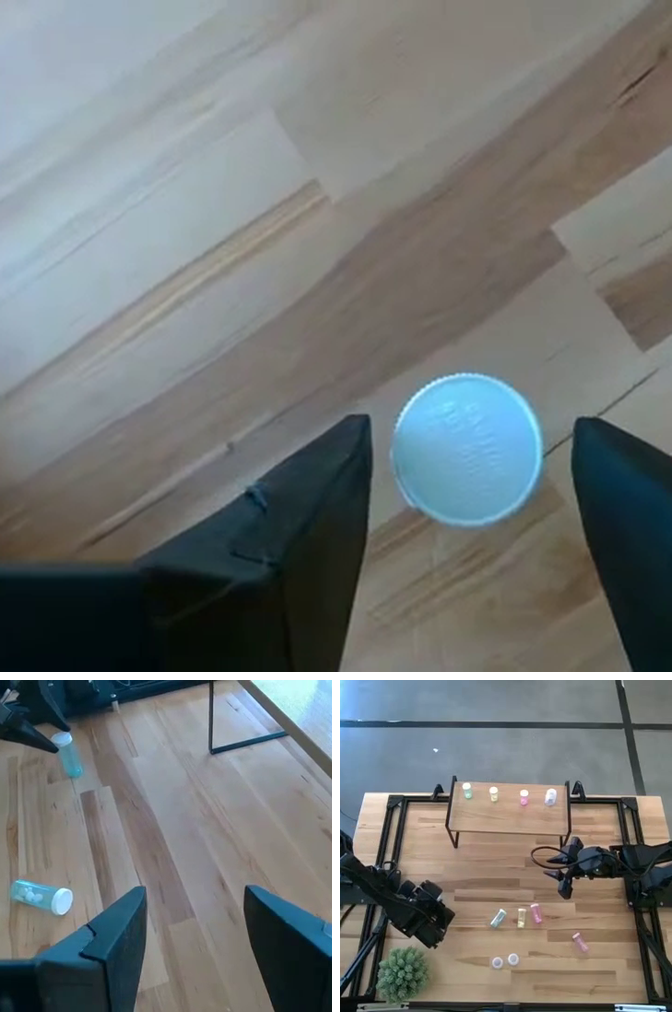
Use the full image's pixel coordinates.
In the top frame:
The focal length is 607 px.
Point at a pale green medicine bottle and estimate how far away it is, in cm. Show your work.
Pixel: (466, 448)
Edges: (467, 374), (467, 527)
Size in the image = 527 - 374 = 153 px
Actual size ~ 2.6 cm
Distance from the camera = focal length * actual size / size in the image = 607 * 2.6 / 153 = 10.3 cm
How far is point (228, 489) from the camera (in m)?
0.166
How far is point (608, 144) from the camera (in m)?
0.172
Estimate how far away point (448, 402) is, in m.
0.108
